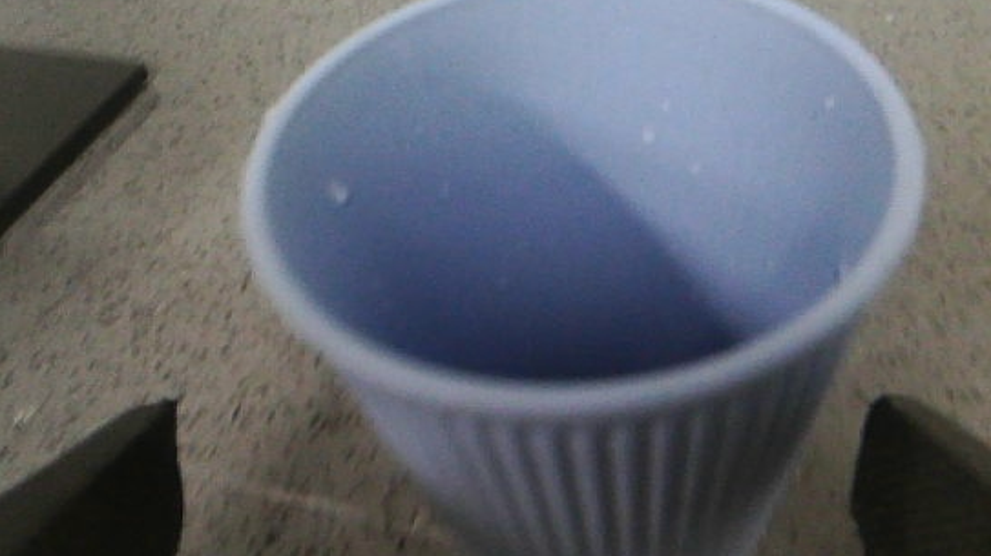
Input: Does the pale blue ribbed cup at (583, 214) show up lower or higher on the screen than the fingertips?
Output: higher
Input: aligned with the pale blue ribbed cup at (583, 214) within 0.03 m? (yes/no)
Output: yes
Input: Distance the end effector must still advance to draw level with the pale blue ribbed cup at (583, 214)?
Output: 2.2 in
